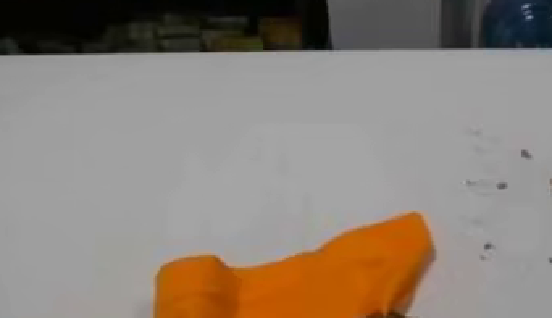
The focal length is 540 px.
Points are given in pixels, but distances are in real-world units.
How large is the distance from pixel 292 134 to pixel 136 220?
0.352 ft

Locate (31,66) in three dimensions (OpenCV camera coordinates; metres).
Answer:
(-0.197, -0.074, 0.480)

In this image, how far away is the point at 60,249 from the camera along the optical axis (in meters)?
0.298

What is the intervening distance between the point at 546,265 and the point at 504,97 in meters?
0.144

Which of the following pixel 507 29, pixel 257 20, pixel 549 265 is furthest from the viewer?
pixel 257 20

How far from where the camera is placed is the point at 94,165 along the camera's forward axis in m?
0.354

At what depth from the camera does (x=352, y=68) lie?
397mm

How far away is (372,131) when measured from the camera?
333 mm

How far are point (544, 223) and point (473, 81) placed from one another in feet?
0.455

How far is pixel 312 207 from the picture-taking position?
0.949 feet

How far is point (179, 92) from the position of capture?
40.8 cm

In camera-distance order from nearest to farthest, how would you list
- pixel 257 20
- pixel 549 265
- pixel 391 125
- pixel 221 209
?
pixel 549 265 < pixel 221 209 < pixel 391 125 < pixel 257 20

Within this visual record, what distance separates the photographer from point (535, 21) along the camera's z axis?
1.361 metres

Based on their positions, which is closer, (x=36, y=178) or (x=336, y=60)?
(x=36, y=178)

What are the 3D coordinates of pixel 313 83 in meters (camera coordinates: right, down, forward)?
(0.028, -0.054, 0.389)

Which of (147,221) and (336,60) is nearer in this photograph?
(147,221)

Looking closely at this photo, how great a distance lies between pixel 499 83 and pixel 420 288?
0.183 m

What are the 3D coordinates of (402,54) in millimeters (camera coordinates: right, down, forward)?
(97, -80, 403)

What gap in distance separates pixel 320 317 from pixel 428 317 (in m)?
0.054

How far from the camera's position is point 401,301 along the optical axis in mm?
232

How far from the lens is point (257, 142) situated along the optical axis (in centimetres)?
34.3

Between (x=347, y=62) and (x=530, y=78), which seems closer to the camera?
(x=530, y=78)

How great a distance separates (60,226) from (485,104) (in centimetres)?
26.5
